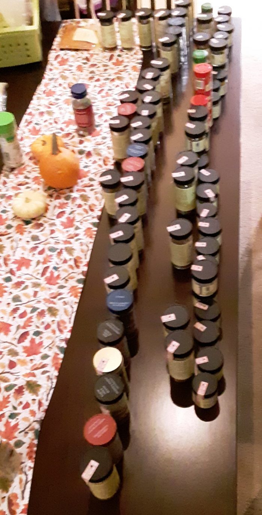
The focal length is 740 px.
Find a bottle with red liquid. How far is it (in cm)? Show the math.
Pixel: (82, 109)
Edge pixels: (77, 84), (88, 133)
Size in the image = √((88 - 77)² + (133 - 84)²) = 50 px
Physical size ≈ 11.1 cm
Distance = focal length · physical size / size in the image = 740 · 11.1 / 50 = 164.3 cm
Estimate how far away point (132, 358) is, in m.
1.219
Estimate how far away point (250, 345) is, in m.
1.702
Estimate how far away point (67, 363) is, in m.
1.225
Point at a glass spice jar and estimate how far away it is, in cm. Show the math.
Pixel: (179, 355)
Edge pixels: (178, 330), (181, 381)
Size in the image = √((181 - 178)² + (381 - 330)²) = 51 px
Physical size ≈ 7.8 cm
Distance = focal length · physical size / size in the image = 740 · 7.8 / 51 = 113.2 cm
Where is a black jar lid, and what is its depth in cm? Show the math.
Pixel: (100, 459)
Edge pixels: (94, 445), (101, 482)
Size in the image = √((101 - 94)² + (482 - 445)²) = 38 px
Physical size ≈ 5.2 cm
Distance = focal length · physical size / size in the image = 740 · 5.2 / 38 = 101.3 cm
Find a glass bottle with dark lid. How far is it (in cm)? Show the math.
Pixel: (107, 30)
Edge pixels: (104, 10), (110, 51)
Size in the image = √((110 - 104)² + (51 - 10)²) = 41 px
Physical size ≈ 10.2 cm
Distance = focal length · physical size / size in the image = 740 · 10.2 / 41 = 184.1 cm
